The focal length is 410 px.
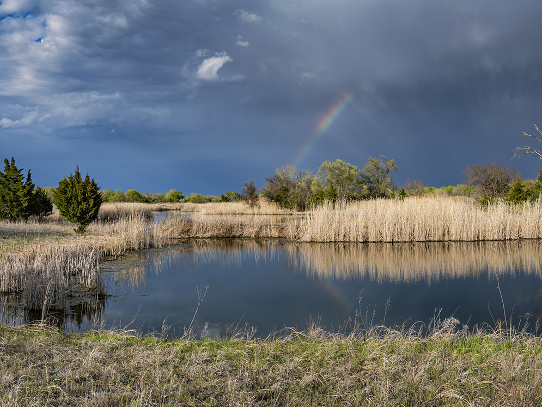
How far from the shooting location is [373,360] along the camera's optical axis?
154 inches

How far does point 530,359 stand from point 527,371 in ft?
1.05

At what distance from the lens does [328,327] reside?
19.0ft

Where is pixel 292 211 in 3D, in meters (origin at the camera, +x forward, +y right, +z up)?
(34.37, 1.82, -0.73)

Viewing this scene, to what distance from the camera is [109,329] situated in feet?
18.7

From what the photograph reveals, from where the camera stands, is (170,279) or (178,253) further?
(178,253)

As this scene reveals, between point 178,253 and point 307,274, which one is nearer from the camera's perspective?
point 307,274

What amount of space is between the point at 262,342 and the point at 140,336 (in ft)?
4.91

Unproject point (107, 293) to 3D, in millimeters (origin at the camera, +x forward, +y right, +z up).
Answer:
(7989, -3184, -1752)

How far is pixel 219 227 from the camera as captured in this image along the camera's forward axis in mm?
18957

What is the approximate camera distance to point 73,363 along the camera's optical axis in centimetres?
370

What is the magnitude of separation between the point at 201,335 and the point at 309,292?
3.39 m

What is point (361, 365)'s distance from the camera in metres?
3.78

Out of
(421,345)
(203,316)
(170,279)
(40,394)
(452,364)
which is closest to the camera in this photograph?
(40,394)

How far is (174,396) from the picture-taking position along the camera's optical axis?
313cm

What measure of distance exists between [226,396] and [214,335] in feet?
7.76

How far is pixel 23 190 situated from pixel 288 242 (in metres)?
12.4

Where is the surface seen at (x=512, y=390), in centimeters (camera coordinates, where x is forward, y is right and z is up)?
(314, 190, -148)

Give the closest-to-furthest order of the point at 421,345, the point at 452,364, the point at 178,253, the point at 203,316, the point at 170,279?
the point at 452,364
the point at 421,345
the point at 203,316
the point at 170,279
the point at 178,253

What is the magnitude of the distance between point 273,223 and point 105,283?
1238 cm

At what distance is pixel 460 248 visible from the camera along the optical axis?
13.6 metres

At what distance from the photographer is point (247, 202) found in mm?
40010

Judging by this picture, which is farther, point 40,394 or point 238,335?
point 238,335
